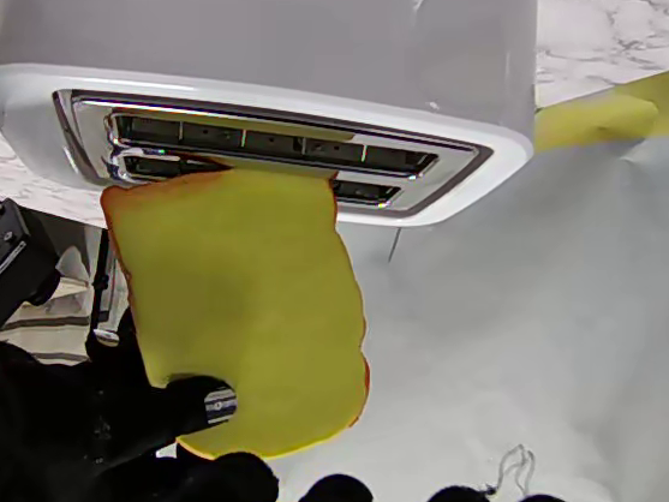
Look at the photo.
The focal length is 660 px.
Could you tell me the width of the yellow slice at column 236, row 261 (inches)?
3.9
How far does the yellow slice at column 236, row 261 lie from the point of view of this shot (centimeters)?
29.1
